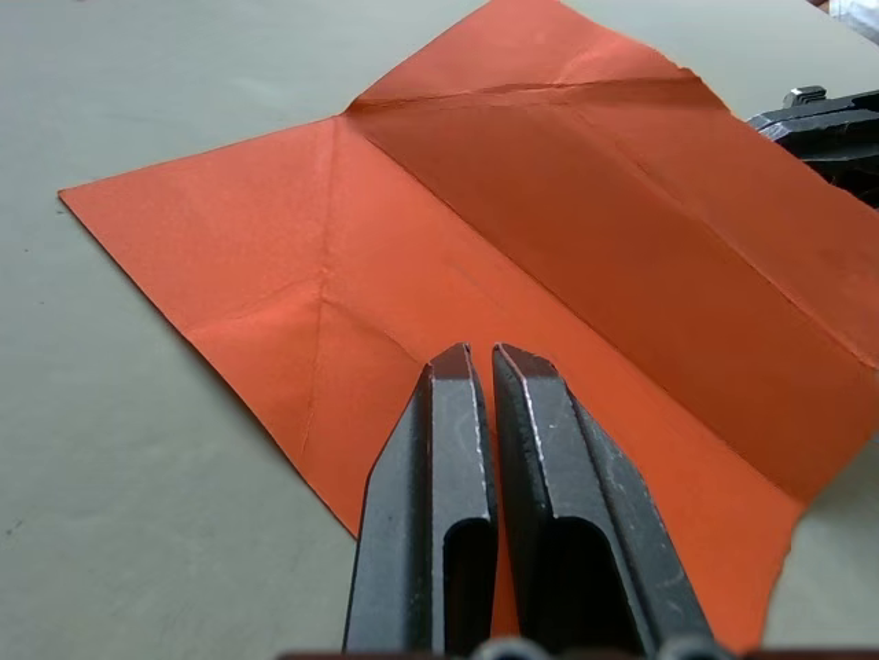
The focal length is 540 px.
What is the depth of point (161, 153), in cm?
12.8
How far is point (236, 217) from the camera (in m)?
0.117
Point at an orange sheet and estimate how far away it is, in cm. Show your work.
Location: (642, 244)
Edges: (238, 144), (834, 473)
Apparent size = √((834 − 238)² + (473 − 144)²) = 681 px
Physical size ≈ 15.9 cm
Depth = focal length × physical size ÷ apparent size = 540 × 15.9 ÷ 681 = 12.6 cm
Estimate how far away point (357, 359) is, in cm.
10.2
